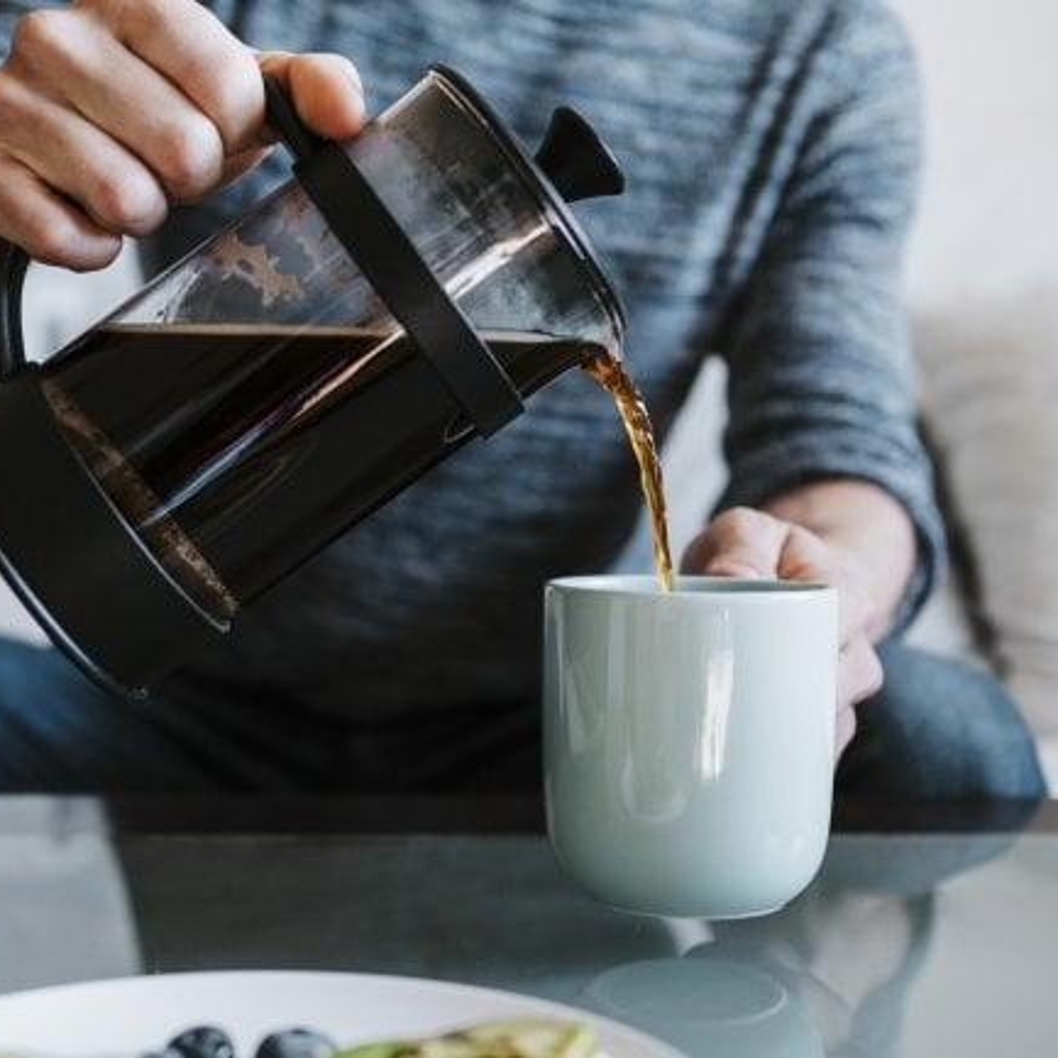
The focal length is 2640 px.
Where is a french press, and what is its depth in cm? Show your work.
Pixel: (279, 375)
Endpoints: (1, 570), (602, 145)
Size in the image = sqrt((602 - 1)**2 + (570 - 145)**2) = 736 px
True size ~ 20.8 cm
Distance from the camera = focal length * true size / size in the image = 2640 * 20.8 / 736 = 74.6 cm
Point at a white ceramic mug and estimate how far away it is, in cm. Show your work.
Pixel: (690, 739)
Endpoints: (682, 577), (697, 917)
Size in the image = sqrt((697 - 682)**2 + (917 - 577)**2) = 340 px
True size ~ 10.1 cm
Distance from the camera = focal length * true size / size in the image = 2640 * 10.1 / 340 = 78.4 cm
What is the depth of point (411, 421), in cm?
73.8
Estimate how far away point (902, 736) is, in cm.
104.2
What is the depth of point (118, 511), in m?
0.749
